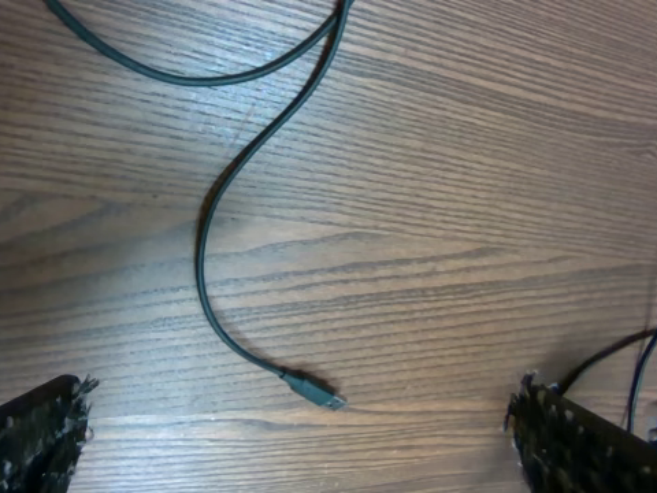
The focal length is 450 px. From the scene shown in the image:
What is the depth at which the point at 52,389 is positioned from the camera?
0.268 ft

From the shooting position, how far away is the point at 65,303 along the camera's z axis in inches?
8.19

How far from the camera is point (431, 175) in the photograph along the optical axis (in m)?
0.265

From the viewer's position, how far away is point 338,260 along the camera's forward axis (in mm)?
259

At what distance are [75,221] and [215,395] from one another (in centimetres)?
12.4

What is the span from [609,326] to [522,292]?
11.5cm

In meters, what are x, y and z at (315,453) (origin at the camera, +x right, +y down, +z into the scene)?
(-0.009, 0.141, 0.300)

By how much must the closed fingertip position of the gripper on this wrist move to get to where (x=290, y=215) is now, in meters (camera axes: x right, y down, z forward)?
(-0.015, -0.050, 0.143)

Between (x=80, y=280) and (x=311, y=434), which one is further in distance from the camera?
(x=311, y=434)

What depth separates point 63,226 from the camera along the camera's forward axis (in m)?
0.197

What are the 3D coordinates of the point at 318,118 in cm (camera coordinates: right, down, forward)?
(-0.6, -6.5, 22.7)

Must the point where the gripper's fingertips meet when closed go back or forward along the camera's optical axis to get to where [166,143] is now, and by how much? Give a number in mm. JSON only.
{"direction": "forward", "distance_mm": 108}

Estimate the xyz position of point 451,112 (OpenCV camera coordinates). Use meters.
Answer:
(0.069, -0.076, 0.256)

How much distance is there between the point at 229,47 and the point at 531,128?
0.191 meters

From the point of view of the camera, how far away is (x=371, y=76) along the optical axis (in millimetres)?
231

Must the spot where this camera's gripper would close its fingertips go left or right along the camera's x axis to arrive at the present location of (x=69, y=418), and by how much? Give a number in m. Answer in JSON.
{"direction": "left", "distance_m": 0.047}

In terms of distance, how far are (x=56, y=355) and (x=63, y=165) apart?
0.313 feet

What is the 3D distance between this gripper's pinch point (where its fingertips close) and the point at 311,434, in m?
0.218

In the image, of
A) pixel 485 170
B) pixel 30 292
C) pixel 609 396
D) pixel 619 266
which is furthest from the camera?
pixel 609 396

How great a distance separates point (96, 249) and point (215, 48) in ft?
0.358

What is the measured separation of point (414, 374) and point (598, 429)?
24.5 cm

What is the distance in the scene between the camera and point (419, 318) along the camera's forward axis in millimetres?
296

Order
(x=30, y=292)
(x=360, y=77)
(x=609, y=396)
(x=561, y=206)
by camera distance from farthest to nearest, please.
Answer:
(x=609, y=396)
(x=561, y=206)
(x=360, y=77)
(x=30, y=292)

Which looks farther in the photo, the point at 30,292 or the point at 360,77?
the point at 360,77

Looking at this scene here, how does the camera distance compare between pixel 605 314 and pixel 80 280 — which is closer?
pixel 80 280

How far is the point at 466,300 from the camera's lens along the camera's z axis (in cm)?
30.7

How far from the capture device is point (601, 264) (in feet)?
1.145
